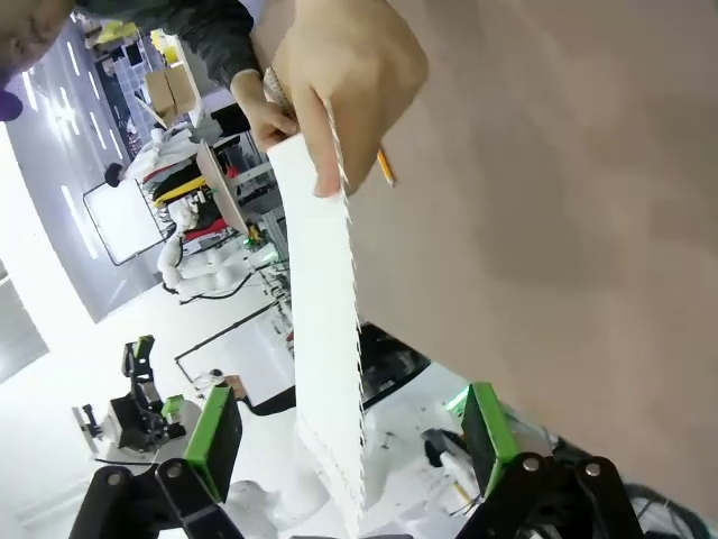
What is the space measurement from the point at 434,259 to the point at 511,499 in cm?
38.7

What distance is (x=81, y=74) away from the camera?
455.1cm

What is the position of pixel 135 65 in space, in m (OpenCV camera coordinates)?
(-3.293, -3.158, 4.758)

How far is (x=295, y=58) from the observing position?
0.202 metres

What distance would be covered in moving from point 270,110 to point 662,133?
55.6 cm

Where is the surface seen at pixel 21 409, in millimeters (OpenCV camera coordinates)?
(-3468, 1319, 2990)

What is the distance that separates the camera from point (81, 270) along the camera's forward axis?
12.262 ft

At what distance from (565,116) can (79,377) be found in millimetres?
4337

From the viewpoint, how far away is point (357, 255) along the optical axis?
684mm

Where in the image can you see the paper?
(320, 327)

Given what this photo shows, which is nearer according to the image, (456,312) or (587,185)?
(587,185)

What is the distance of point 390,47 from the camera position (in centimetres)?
18.2

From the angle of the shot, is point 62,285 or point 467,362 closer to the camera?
point 467,362

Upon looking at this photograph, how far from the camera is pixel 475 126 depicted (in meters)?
0.287

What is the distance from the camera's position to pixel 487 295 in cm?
39.2

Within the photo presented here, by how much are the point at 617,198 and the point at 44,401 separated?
4571 mm

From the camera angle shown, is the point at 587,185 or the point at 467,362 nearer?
the point at 587,185

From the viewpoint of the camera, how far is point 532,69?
21.2cm
